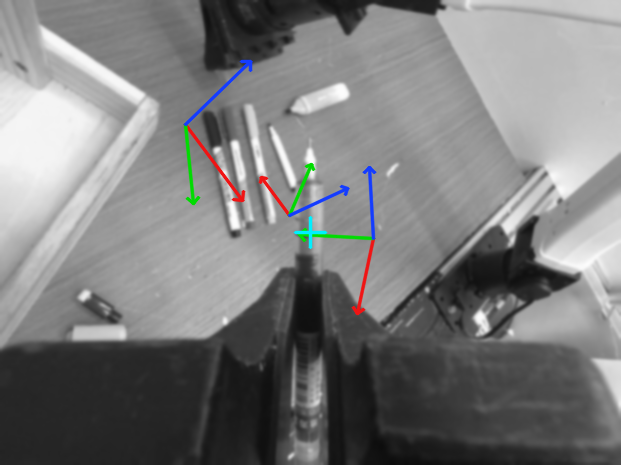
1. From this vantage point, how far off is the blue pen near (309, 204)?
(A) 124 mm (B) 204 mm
A
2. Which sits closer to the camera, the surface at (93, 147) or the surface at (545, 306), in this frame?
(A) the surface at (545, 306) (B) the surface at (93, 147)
B
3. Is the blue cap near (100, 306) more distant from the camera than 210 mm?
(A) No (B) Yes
B
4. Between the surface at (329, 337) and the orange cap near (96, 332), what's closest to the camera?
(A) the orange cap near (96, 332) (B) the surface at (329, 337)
B
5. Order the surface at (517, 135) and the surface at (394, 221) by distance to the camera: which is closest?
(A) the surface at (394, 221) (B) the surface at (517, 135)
A
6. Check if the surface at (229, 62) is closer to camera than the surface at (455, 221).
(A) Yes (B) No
A
